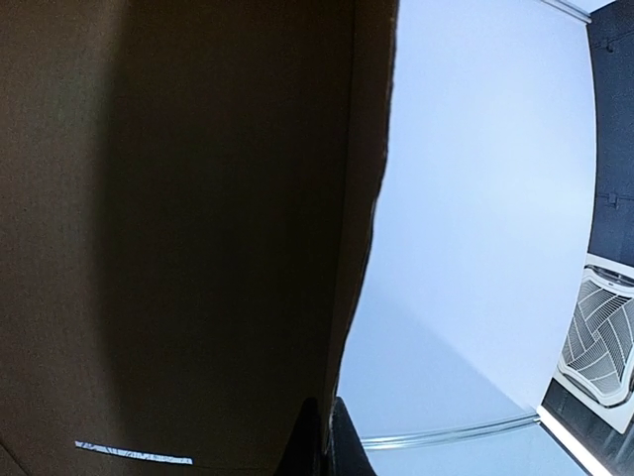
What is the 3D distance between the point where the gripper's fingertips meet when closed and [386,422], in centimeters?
82.3

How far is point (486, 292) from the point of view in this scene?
2.388 feet

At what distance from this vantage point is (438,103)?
0.65 m

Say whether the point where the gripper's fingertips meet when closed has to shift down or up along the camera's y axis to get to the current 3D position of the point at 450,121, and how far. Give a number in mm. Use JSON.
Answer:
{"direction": "up", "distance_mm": 299}

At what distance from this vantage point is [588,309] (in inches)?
48.84

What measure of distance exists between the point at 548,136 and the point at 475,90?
231mm

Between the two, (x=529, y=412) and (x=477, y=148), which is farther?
(x=529, y=412)

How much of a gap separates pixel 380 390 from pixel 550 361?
52.6cm

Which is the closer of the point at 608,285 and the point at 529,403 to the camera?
the point at 529,403

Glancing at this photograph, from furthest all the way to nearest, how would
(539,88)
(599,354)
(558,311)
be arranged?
(599,354), (558,311), (539,88)

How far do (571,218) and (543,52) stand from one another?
438mm

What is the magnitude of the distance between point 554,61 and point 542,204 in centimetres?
38.2

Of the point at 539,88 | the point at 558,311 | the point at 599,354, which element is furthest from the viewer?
the point at 599,354

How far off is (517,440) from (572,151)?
825 millimetres

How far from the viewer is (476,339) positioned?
749 millimetres

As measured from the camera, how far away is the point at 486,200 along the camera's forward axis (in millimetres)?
692

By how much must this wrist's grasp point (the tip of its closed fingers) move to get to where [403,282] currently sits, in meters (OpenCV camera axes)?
(0.183, 0.046, 0.618)

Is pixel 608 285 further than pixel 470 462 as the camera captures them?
Yes

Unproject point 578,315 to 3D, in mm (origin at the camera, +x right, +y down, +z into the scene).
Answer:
(1275, 390, 1290)

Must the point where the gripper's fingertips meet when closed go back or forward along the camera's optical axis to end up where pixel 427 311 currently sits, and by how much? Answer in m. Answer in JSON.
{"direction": "forward", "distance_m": 0.633}

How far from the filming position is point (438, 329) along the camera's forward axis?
0.74 meters

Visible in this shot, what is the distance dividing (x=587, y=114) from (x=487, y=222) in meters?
0.46

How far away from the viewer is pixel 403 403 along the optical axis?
766 millimetres

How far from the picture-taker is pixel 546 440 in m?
0.72

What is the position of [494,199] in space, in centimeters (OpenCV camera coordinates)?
(39.9, -8.3, 69.2)

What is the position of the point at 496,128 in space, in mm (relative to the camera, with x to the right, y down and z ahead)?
(404, -244, 667)

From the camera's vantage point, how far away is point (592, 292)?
4.048ft
